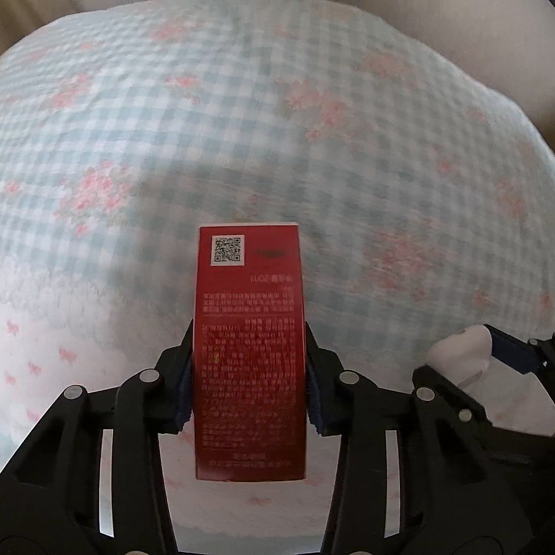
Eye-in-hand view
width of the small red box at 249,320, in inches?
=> 1.6 inches
